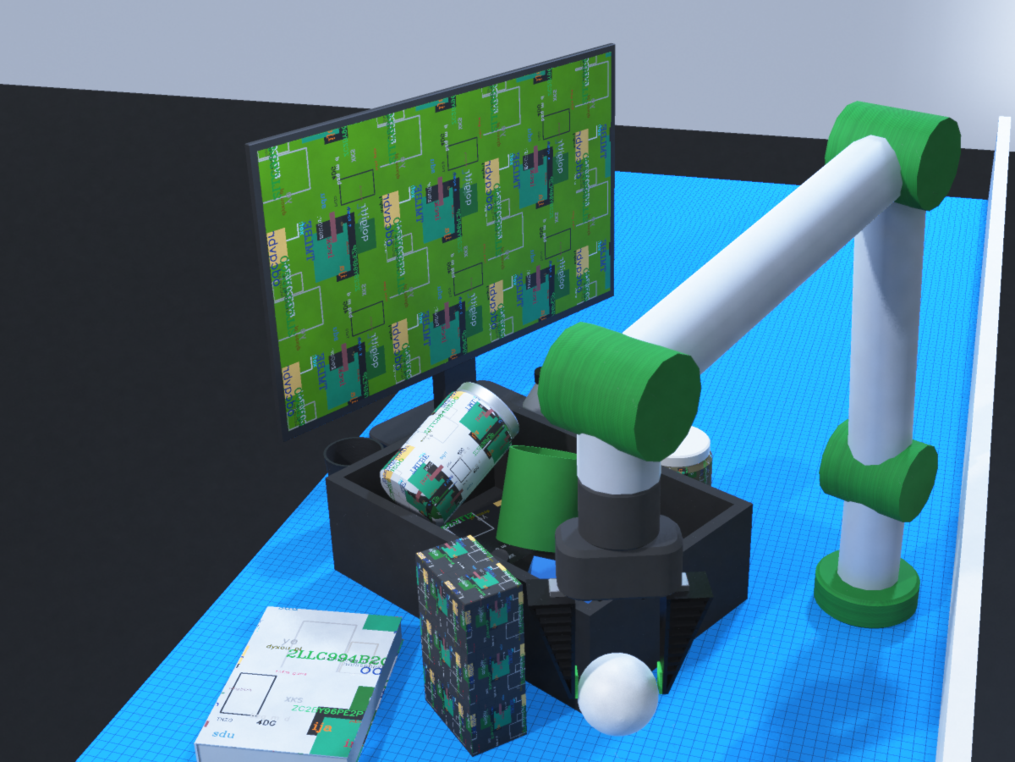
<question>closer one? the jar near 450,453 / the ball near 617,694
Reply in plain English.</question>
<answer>The ball is closer.</answer>
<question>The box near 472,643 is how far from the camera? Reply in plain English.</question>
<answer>The camera is 1.25 metres from the box near 472,643.</answer>
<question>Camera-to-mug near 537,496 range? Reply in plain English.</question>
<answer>1.49 metres.</answer>
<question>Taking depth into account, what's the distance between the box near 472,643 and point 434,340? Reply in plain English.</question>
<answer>Straight line: 0.60 metres.</answer>
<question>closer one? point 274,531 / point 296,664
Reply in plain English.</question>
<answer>Point 296,664 is closer to the camera.</answer>
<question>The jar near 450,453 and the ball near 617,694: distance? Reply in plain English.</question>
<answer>0.43 metres or so.</answer>
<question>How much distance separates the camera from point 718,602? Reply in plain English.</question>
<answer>Its depth is about 1.47 metres.</answer>
